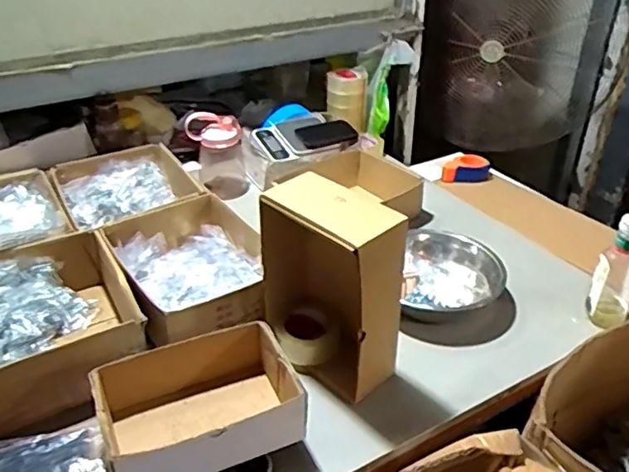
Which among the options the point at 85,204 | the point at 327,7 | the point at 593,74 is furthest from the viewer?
the point at 593,74

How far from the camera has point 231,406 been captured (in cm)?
86.2

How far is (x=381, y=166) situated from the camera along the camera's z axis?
152.9 centimetres

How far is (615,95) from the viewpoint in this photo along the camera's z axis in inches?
93.81

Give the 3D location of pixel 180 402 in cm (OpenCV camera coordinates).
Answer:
(-20.3, 25.1, 86.9)

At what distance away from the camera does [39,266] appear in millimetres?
1110

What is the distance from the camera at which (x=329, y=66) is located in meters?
1.815

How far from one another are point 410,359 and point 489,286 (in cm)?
21.0

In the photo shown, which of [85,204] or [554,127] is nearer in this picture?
[85,204]

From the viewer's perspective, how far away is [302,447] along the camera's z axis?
81.0 cm

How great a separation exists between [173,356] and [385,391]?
342 millimetres

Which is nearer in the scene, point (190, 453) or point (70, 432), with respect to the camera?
point (190, 453)

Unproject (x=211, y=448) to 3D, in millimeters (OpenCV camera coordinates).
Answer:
(-131, 270, 733)

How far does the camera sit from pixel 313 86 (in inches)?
76.28

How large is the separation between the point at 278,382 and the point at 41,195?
2.876 feet

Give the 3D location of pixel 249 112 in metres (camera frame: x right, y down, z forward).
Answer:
(-0.203, -0.386, 1.799)

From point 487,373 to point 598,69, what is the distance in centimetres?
188.6

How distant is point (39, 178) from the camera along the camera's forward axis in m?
1.385

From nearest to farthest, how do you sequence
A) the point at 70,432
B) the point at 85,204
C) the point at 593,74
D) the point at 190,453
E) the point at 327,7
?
the point at 190,453 < the point at 70,432 < the point at 85,204 < the point at 327,7 < the point at 593,74

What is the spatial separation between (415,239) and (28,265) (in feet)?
2.500

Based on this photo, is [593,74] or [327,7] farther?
[593,74]

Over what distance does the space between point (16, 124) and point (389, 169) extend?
100.1 cm

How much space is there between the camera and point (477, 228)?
1.387 meters
